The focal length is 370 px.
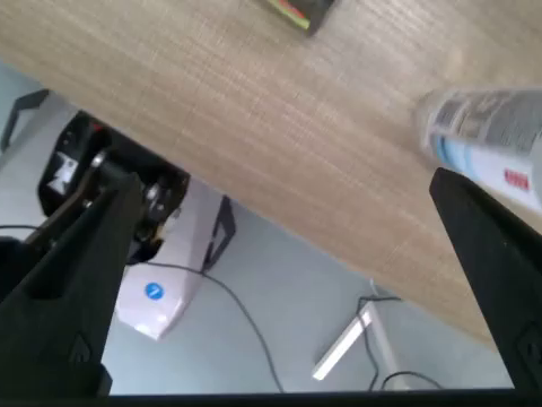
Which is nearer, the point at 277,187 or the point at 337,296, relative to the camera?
the point at 277,187

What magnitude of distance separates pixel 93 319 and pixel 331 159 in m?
0.238

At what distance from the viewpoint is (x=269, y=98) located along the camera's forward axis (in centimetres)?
28.4

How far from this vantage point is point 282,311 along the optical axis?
126.0cm

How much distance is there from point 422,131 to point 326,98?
73 mm

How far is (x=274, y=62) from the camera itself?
10.83 inches

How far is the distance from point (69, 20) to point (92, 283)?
0.885 feet

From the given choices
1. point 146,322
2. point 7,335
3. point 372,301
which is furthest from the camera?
point 372,301

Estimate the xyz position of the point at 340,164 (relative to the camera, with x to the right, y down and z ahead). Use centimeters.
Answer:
(5.5, -3.1, 29.7)

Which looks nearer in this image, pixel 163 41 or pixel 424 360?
pixel 163 41

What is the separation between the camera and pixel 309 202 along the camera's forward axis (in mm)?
310

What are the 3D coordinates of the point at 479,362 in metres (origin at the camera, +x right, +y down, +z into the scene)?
(0.699, 0.534, 1.261)

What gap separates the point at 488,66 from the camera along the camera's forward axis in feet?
0.881

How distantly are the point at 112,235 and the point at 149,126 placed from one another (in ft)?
0.711

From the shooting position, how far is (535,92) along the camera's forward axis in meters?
0.167

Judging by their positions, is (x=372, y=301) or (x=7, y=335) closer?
(x=7, y=335)

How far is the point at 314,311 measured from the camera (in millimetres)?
1255

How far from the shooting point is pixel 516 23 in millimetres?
259

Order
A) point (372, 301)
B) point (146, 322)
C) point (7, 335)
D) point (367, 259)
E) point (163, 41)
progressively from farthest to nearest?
point (372, 301) → point (146, 322) → point (367, 259) → point (163, 41) → point (7, 335)

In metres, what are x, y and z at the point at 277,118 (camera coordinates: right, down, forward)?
(0.005, -0.067, 0.288)

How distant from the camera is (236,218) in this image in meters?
1.168

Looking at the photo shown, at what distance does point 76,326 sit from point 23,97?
1.246 m

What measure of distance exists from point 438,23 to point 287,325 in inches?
45.32
